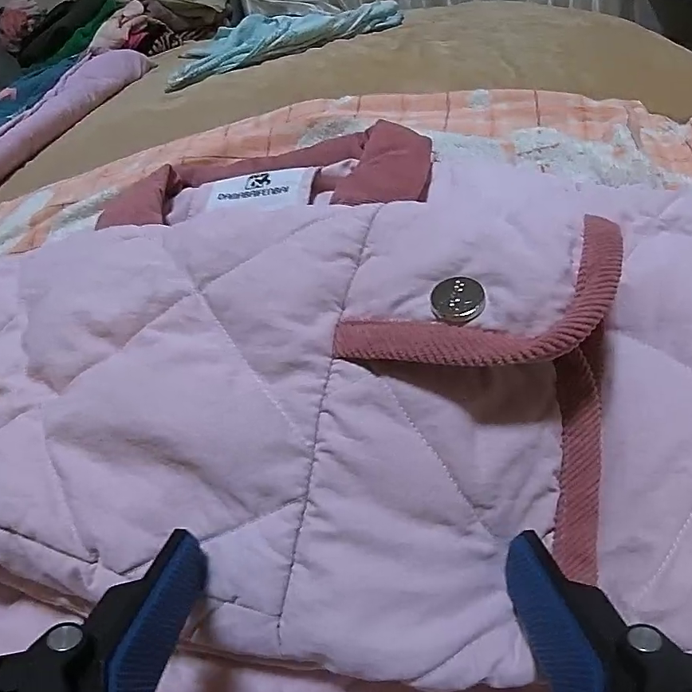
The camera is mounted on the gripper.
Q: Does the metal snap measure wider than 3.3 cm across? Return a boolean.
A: false
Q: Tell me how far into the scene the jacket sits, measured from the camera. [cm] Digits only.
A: 12.5
